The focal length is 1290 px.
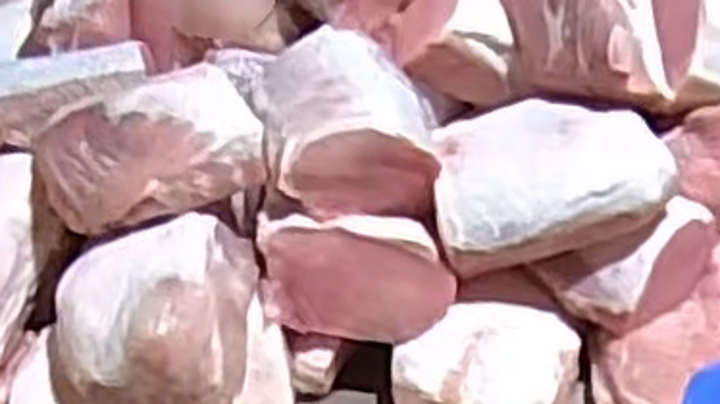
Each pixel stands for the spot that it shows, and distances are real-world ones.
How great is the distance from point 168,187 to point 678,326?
1.118 feet

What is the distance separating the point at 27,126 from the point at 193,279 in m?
0.24

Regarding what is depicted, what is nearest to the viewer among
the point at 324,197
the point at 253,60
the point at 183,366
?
the point at 183,366

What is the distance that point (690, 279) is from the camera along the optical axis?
2.769 feet

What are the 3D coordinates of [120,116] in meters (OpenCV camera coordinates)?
(-0.152, -0.054, 0.833)

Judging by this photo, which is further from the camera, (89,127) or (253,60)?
(253,60)

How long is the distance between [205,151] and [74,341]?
0.473ft

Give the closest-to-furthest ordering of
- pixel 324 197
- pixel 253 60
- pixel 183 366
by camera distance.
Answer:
1. pixel 183 366
2. pixel 324 197
3. pixel 253 60

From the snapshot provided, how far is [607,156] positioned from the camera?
2.661ft

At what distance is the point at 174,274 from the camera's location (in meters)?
0.79

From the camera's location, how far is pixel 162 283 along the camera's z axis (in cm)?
78.6

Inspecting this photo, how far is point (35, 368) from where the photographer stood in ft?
2.81

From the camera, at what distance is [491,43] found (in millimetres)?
906

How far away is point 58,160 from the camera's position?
32.84 inches

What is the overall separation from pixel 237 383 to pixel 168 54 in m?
0.34

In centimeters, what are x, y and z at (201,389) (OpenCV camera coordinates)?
(-9.5, 11.2, 77.4)

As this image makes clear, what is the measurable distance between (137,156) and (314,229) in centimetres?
12.2

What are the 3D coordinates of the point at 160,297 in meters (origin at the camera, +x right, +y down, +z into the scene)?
(-0.120, 0.057, 0.782)

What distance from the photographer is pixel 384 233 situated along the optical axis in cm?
84.4

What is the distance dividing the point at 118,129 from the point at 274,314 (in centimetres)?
15.5

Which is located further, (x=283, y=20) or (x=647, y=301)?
(x=283, y=20)

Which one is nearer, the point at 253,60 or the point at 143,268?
the point at 143,268

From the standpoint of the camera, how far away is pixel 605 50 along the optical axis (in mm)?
832
